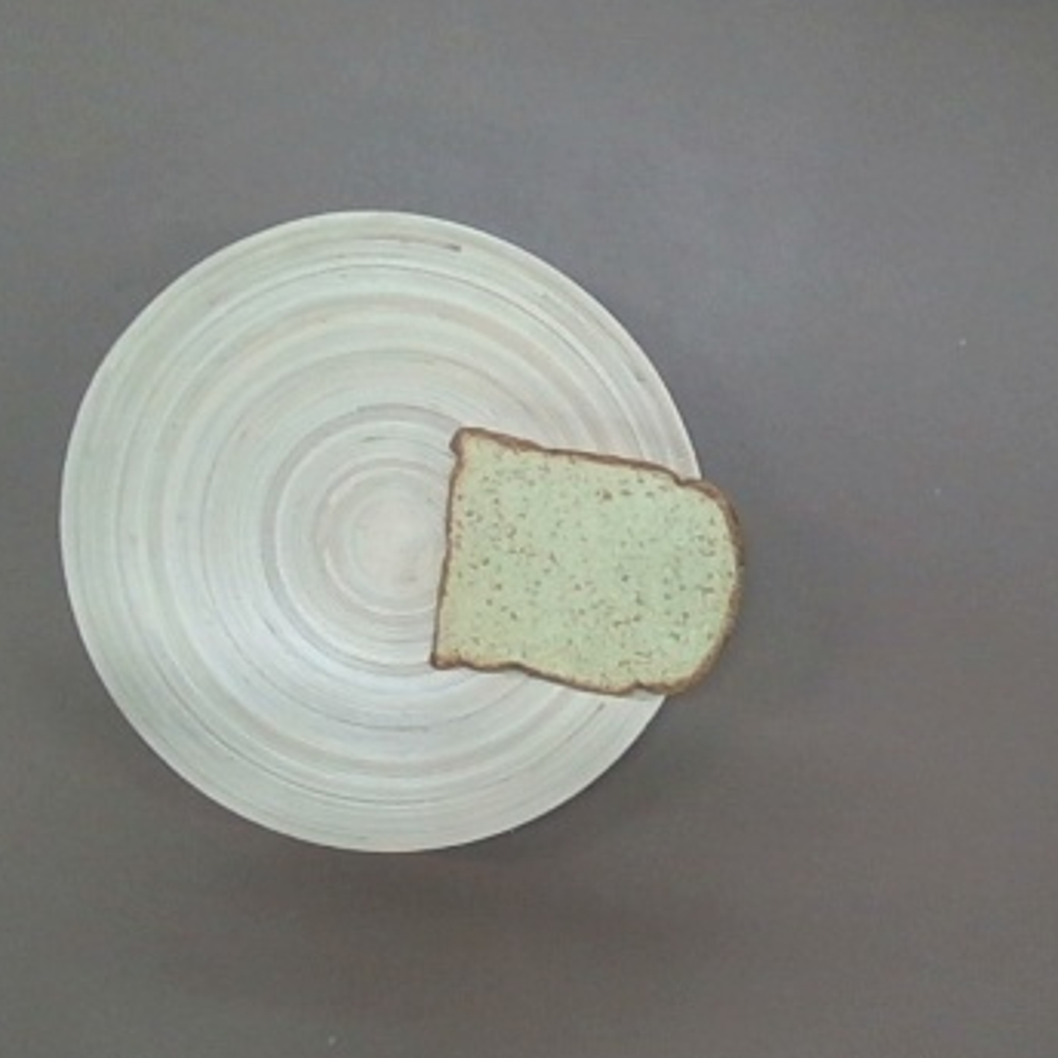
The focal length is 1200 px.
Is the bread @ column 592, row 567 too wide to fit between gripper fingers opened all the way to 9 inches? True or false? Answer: false
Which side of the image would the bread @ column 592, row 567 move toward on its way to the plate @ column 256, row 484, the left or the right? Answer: left
